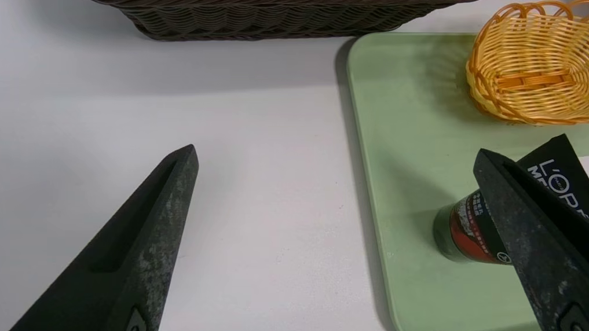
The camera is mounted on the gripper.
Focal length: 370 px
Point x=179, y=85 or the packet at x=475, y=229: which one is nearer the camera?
The packet at x=475, y=229
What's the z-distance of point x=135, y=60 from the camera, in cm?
Around 30.7 centimeters
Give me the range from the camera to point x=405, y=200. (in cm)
Around 30.3 centimeters
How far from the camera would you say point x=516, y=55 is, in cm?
Around 34.4 centimeters
